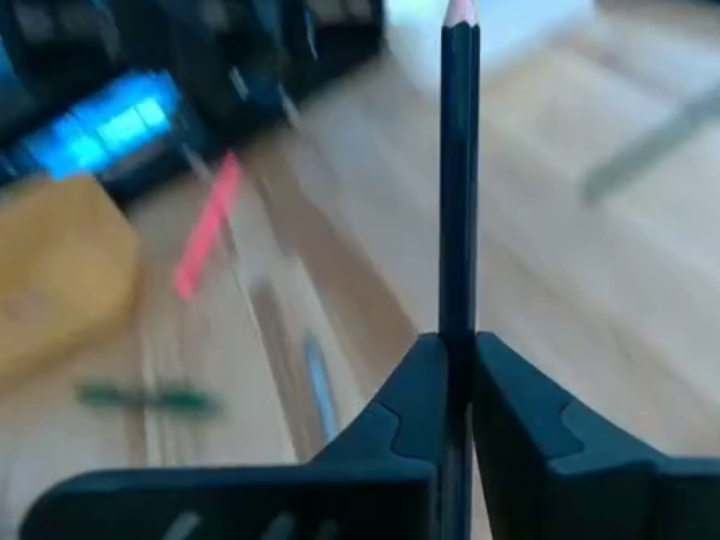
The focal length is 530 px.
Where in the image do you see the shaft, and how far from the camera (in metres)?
(458,305), 0.096 metres

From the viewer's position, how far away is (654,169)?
0.294 metres

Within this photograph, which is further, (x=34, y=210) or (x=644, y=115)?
(x=34, y=210)

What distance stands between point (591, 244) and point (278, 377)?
19.6 cm

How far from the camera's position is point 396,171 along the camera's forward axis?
40.3cm

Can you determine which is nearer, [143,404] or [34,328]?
[143,404]

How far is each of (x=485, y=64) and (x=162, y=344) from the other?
1.124ft

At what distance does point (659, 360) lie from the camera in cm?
22.3

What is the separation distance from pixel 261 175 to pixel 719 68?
0.366 meters

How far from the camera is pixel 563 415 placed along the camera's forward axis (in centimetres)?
6.8

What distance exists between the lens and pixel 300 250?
0.389 m

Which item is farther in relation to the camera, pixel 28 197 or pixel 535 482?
pixel 28 197

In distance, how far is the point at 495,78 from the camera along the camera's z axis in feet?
1.403

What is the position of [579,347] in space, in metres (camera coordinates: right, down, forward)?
(0.106, 0.038, 0.244)

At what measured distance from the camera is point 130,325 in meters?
0.419

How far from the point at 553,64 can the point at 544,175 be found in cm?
13.4

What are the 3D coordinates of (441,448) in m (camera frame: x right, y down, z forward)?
(0.010, 0.022, 0.064)

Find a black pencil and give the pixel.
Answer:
(458,167)

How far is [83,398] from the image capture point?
0.384 meters
